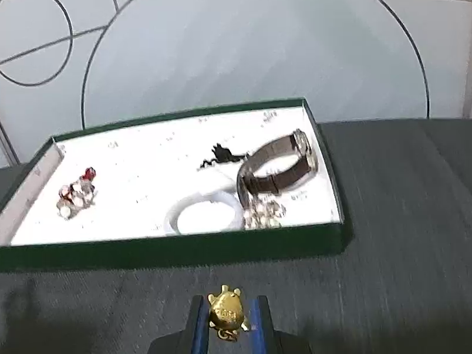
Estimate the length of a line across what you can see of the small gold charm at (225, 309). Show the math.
True size ≈ 1.8 cm
Edge pixels: (221, 291), (233, 341)
Size in pixels = √((233 - 221)² + (341 - 291)²) = 51 px
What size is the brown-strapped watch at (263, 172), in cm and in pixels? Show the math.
True size ≈ 7.7 cm
Edge pixels: (236, 187), (311, 149)
Size in pixels = √((311 - 236)² + (187 - 149)²) = 84 px
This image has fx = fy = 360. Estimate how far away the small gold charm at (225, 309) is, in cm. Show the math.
Depth = focal length × true size / size in pixels = 360 × 1.8 / 51 = 12.7 cm
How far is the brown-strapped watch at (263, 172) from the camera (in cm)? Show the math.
Depth = focal length × true size / size in pixels = 360 × 7.7 / 84 = 33.0 cm
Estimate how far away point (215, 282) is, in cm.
26.7
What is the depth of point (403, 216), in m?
0.288
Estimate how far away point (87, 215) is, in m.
0.350
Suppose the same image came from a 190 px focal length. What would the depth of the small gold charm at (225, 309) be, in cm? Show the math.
Depth = focal length × true size / size in pixels = 190 × 1.8 / 51 = 6.7 cm
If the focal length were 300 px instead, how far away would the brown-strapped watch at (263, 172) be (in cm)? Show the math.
Depth = focal length × true size / size in pixels = 300 × 7.7 / 84 = 27.5 cm
